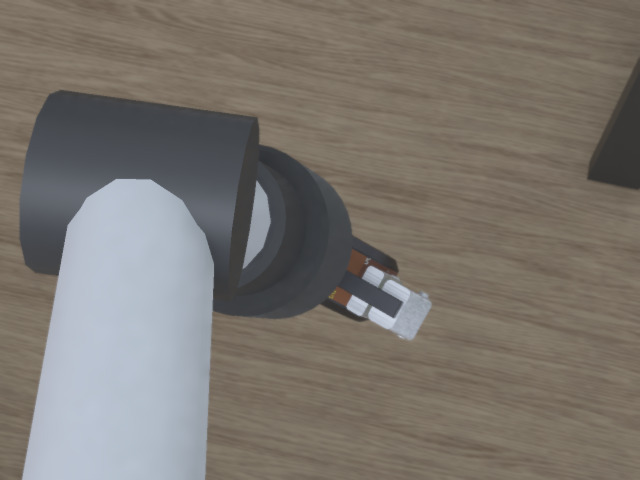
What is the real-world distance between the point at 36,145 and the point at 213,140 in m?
0.050

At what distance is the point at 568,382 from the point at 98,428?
1487mm

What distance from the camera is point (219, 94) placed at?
1.882 m

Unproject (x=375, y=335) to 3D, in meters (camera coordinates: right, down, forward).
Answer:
(0.079, 0.136, 1.718)

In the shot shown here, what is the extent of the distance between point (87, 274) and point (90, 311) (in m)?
0.015

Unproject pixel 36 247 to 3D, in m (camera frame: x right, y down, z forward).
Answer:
(-0.081, 0.002, 0.347)

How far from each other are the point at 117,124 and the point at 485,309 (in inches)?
56.40

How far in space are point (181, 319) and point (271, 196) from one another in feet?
0.426

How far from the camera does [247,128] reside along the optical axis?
1.146 ft

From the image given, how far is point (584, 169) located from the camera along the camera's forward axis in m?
1.845

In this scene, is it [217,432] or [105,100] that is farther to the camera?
[217,432]

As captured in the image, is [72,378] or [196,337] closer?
[72,378]

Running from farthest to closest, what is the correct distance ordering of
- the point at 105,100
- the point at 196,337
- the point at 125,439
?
the point at 105,100 → the point at 196,337 → the point at 125,439

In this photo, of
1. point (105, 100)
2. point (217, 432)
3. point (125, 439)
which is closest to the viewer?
point (125, 439)

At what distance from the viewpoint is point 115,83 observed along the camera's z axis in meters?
1.885

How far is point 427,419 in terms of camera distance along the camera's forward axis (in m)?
1.667

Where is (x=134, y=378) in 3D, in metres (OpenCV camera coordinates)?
(-0.044, 0.033, 0.284)

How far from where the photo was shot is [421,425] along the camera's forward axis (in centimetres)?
166.3

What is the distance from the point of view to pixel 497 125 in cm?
187.4

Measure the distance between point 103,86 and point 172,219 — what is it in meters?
1.597

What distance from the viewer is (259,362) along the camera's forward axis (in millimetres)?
1695

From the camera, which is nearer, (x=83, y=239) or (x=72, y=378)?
(x=72, y=378)

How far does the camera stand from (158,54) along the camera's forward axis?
1910mm
